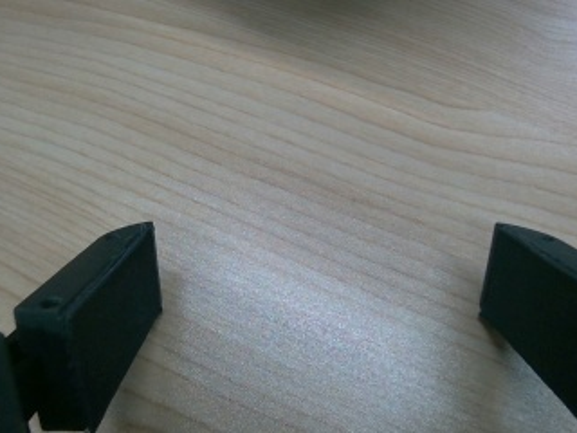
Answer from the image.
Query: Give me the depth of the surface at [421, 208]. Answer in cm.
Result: 11.7
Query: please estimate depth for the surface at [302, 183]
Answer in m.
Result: 0.121
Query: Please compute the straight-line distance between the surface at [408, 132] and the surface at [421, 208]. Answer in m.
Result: 0.028
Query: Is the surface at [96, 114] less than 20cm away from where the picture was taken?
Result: yep
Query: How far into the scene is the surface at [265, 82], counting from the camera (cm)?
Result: 14.0
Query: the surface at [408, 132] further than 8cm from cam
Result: yep
